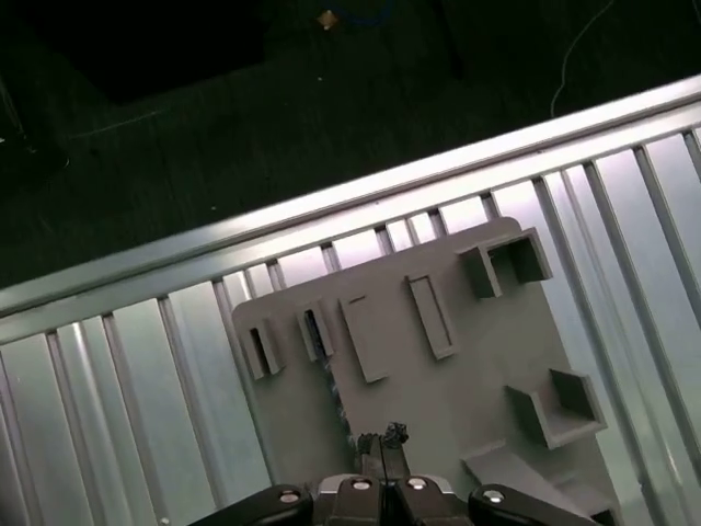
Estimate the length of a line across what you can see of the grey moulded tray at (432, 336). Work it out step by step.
Physical span ~ 21.3 cm
Edge pixels: (269, 462), (569, 363)
Apparent span = sqrt((569 - 269)**2 + (462 - 363)**2) = 316 px
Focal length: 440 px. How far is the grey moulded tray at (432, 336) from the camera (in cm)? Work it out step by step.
Distance from the camera = focal length * physical span / apparent span = 440 * 21.3 / 316 = 29.7 cm
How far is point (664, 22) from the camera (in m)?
1.191
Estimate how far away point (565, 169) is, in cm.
31.2
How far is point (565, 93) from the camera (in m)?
1.158
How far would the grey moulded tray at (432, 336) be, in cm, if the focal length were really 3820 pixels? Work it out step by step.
Distance from the camera = focal length * physical span / apparent span = 3820 * 21.3 / 316 = 257.5 cm
